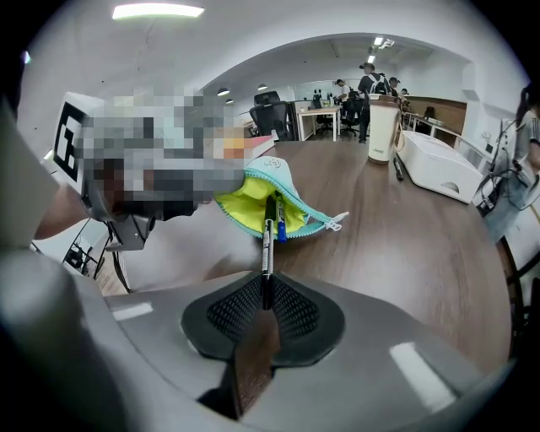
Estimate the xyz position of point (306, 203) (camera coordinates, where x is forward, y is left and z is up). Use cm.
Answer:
(24.2, -7.2, 1.6)

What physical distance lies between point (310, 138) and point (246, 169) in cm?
358.1

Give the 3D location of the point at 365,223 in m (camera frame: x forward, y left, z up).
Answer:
(0.178, -0.156, -0.019)

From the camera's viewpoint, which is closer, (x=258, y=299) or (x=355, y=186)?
(x=258, y=299)

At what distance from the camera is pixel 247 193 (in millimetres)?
142

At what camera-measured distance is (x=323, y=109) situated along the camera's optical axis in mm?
2412

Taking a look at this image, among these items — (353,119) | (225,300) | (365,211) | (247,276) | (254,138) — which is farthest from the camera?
(353,119)

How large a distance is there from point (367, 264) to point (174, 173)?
0.749 feet

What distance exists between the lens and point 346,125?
2.89 m

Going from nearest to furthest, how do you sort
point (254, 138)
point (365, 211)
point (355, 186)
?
point (365, 211) → point (355, 186) → point (254, 138)

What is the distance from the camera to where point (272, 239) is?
134 millimetres

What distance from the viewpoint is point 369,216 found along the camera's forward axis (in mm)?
184

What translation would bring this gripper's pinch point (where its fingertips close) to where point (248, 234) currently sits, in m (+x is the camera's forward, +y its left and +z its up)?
(0.111, 0.030, 0.014)

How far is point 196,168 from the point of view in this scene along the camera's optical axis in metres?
0.09

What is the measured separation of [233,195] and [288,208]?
0.227 ft

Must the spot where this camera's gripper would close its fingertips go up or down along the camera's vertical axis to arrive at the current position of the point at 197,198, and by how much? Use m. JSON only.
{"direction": "up", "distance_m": 0.064}

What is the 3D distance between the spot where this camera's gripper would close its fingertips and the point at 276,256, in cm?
7.2

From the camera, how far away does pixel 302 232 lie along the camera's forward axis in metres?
0.16

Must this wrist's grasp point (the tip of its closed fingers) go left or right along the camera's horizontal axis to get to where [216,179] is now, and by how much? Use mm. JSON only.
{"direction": "left", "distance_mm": 39}

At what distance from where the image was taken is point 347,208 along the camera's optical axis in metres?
0.21

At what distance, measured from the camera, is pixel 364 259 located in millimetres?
140

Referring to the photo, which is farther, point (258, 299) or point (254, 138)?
point (254, 138)

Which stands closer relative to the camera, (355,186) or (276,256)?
(276,256)

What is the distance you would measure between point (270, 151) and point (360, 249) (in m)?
0.51

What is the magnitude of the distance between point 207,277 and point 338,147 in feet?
1.87

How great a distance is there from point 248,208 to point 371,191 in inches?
9.93

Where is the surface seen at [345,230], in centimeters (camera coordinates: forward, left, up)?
(17.9, -11.7, -3.0)
